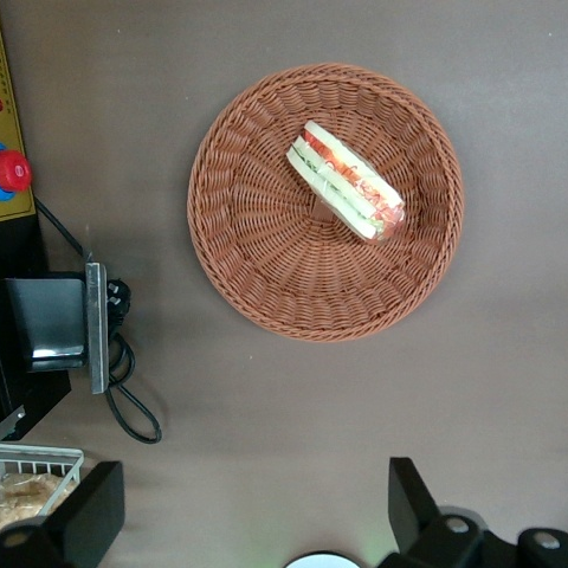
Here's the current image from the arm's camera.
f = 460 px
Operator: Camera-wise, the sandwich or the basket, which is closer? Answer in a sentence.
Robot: That would be the sandwich.
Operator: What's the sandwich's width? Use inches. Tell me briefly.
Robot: roughly 2.1 in
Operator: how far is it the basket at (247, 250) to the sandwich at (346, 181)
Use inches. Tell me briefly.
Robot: ~6.2 in
